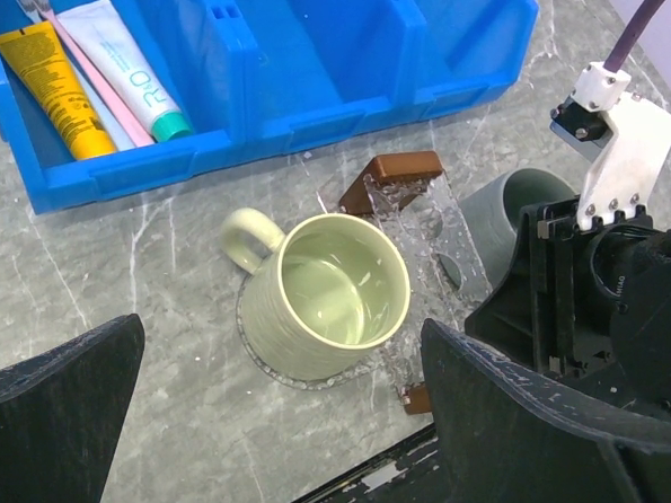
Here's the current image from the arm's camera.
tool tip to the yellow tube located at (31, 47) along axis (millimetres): 291
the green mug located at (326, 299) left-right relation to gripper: right
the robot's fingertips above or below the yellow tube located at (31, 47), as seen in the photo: below
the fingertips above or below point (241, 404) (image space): above
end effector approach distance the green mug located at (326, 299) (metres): 0.15
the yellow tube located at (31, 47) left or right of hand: left
